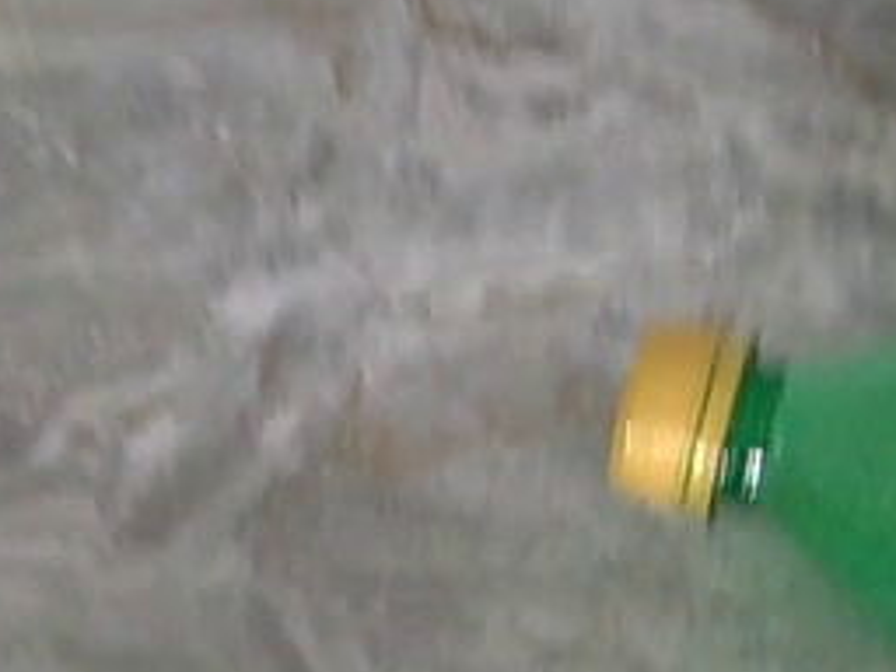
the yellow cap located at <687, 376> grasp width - 17 mm
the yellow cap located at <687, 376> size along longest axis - 30 mm
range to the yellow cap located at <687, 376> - 218 mm
